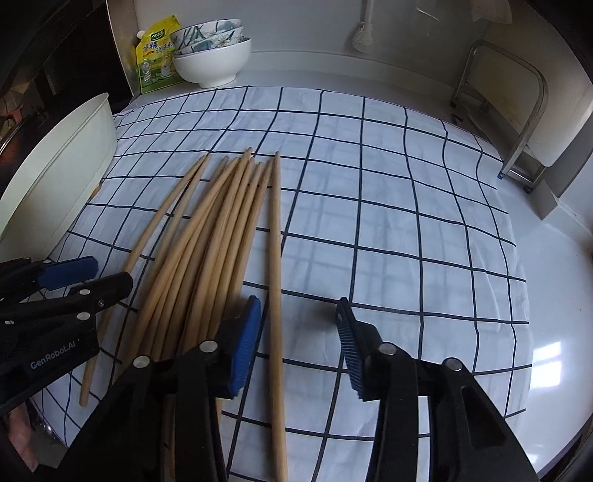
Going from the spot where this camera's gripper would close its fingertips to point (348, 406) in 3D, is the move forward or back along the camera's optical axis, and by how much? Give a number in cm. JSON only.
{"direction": "back", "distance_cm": 3.1}

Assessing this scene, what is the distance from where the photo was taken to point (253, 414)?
0.097m

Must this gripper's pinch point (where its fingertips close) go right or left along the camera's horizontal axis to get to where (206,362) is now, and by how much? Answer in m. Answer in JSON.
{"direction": "left", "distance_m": 0.033}

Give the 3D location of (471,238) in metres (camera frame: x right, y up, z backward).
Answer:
(0.141, 0.012, -0.146)

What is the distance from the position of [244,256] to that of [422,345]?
121mm

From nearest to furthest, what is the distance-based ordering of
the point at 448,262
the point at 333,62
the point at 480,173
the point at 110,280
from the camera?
the point at 110,280
the point at 448,262
the point at 480,173
the point at 333,62

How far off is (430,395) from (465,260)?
0.383 ft

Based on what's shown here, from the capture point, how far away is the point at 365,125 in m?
0.204

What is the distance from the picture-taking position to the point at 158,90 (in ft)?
1.072

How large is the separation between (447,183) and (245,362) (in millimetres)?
218

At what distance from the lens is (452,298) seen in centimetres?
12.4

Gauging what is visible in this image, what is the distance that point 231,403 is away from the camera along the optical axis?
9.9 cm

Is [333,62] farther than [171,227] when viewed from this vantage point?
Yes

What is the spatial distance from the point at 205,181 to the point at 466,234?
0.219m

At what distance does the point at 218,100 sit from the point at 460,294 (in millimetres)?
321

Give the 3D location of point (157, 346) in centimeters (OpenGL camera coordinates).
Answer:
(-8.2, -5.5, -10.6)

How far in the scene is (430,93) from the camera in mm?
294

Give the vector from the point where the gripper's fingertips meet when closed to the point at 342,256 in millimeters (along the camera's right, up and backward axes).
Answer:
(27, 35, -12)

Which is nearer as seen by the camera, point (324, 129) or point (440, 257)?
point (440, 257)

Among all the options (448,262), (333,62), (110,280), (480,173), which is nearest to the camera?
(110,280)

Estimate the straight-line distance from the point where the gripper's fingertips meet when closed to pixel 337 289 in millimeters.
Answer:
27

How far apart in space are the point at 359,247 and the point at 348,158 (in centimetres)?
9.0

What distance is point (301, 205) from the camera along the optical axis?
159 mm

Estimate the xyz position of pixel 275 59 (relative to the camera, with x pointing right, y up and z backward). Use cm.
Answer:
(-4.1, 35.9, -30.8)

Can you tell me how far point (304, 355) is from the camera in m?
0.113

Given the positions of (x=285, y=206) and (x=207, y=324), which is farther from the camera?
(x=285, y=206)

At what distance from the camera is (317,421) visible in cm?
9.5
